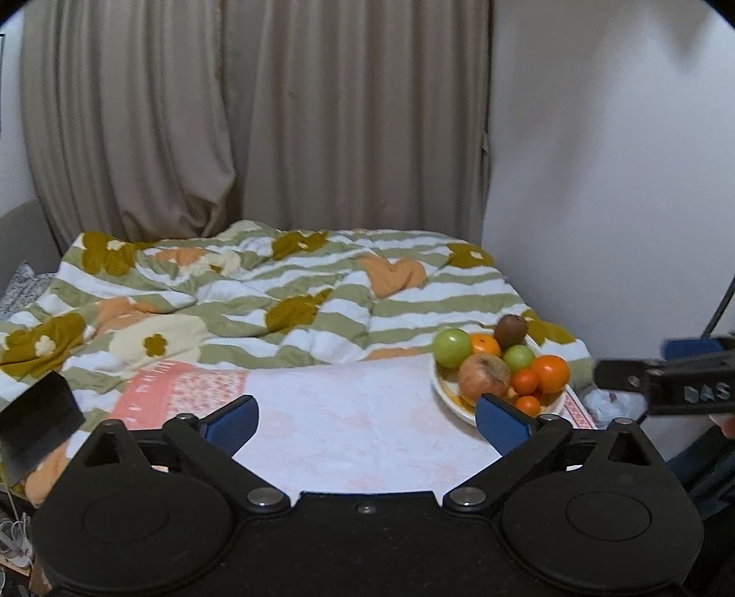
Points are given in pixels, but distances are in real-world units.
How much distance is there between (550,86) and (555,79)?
0.034 m

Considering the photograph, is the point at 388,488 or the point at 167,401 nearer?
the point at 388,488

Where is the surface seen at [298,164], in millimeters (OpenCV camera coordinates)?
(-292, -675, 1349)

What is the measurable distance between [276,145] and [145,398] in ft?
3.930

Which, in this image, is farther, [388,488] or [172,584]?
[388,488]

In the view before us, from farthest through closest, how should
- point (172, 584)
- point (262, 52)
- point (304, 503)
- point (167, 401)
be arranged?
point (262, 52) → point (167, 401) → point (304, 503) → point (172, 584)

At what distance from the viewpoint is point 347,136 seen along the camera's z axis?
1292mm

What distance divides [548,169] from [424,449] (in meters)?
1.034

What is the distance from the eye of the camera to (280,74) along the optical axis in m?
1.085

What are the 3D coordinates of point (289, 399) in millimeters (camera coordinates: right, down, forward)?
(-103, 104, 440)

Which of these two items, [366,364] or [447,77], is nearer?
[366,364]

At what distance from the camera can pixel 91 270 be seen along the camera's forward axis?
2.904 ft

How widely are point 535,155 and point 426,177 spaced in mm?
571

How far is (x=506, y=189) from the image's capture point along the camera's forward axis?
1.239m

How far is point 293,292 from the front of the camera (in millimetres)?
1000

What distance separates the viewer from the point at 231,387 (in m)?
0.449

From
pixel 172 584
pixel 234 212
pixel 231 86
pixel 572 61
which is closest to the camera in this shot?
pixel 172 584

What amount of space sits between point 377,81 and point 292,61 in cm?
36.2

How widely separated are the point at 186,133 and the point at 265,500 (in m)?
1.431

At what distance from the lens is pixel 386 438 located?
395 millimetres

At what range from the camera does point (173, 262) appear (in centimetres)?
102.8

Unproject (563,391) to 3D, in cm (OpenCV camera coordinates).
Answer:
(27.1, 9.6, 41.0)

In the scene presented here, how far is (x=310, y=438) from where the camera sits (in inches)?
15.36
